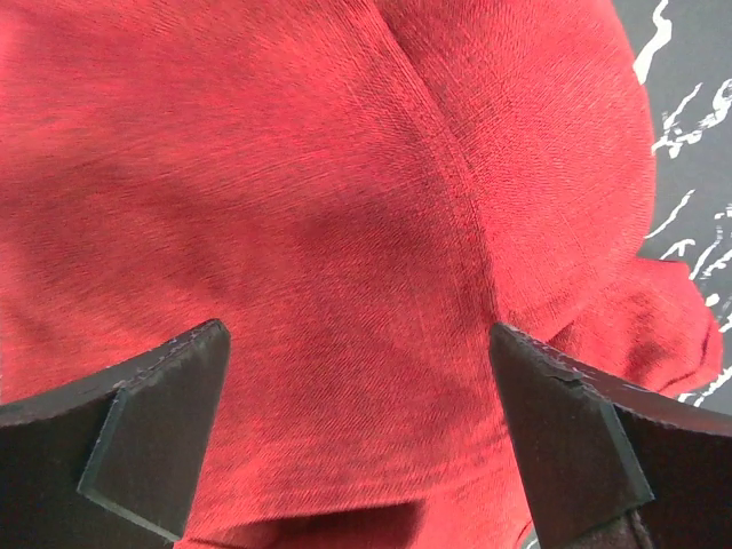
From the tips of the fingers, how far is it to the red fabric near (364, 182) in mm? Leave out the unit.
51
